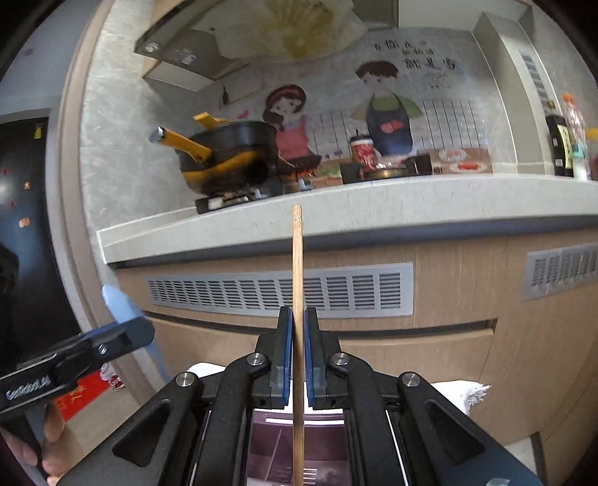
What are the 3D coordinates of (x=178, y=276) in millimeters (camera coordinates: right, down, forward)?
(-254, 47, 440)

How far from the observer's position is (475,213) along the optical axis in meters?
0.209

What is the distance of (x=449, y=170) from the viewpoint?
0.656 m

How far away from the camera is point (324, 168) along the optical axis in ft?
2.711

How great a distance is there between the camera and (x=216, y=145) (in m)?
0.498

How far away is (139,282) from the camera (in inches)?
20.27

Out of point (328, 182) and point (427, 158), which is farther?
point (328, 182)

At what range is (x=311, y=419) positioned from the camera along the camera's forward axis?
0.209 metres

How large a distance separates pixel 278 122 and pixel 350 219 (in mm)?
760

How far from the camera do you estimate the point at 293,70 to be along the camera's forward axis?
0.731m

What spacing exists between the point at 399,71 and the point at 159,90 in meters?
0.993

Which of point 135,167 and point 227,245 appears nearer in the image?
point 227,245

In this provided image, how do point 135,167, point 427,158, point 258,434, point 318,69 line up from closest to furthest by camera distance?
point 258,434 < point 427,158 < point 135,167 < point 318,69

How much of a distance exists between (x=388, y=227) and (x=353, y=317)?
0.148 m

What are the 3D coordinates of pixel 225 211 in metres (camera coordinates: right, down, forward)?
(-0.106, -0.062, 0.324)

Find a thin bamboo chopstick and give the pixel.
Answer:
(298,269)

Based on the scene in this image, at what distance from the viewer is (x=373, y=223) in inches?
10.20

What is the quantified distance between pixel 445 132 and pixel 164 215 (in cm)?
110.1
